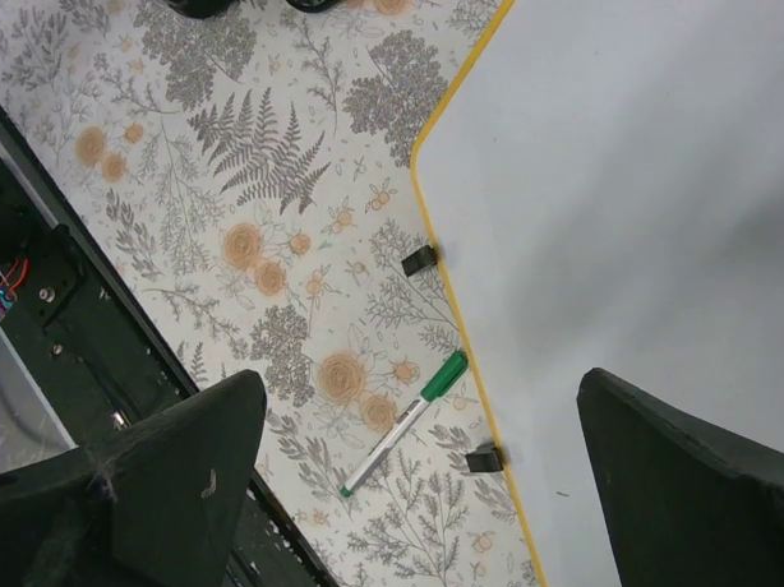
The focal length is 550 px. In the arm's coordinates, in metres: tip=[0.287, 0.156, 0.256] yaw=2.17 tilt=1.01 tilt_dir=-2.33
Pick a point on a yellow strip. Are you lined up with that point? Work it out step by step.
Yellow strip: at (469, 64)
Where the gripper would land if it went straight down: (540, 370)
Gap right in the picture ≈ -0.021 m
Gap up in the picture ≈ 0.172 m
Picture right, in the arm's axes = (cos(yaw), sin(yaw)) = (cos(2.17), sin(2.17)) = (-0.564, 0.826)
Picture up, in the arm's axes = (-sin(yaw), cos(yaw)) = (-0.826, -0.564)
Move = gap right * picture right + gap up * picture up = -0.021 * (-0.564, 0.826) + 0.172 * (-0.826, -0.564) = (-0.130, -0.114) m
Goal = tip + move = (0.287, 0.156) + (-0.130, -0.114) = (0.157, 0.042) m
Length of the move = sqrt((-0.130)^2 + (-0.114)^2) = 0.173 m
Lined up (within 0.02 m)? 0.173 >= 0.02, so no
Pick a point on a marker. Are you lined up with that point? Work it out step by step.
Marker: at (453, 366)
Where the gripper would land if it went straight down: (540, 370)
Gap right in the picture ≈ -0.062 m
Gap up in the picture ≈ 0.003 m
Picture right, in the arm's axes = (cos(yaw), sin(yaw)) = (cos(2.17), sin(2.17)) = (-0.564, 0.826)
Picture up, in the arm's axes = (-sin(yaw), cos(yaw)) = (-0.826, -0.564)
Move = gap right * picture right + gap up * picture up = -0.062 * (-0.564, 0.826) + 0.003 * (-0.826, -0.564) = (0.032, -0.053) m
Goal = tip + move = (0.287, 0.156) + (0.032, -0.053) = (0.319, 0.103) m
Length of the move = sqrt(0.032^2 + (-0.053)^2) = 0.062 m
Lined up (within 0.02 m)? 0.062 >= 0.02, so no
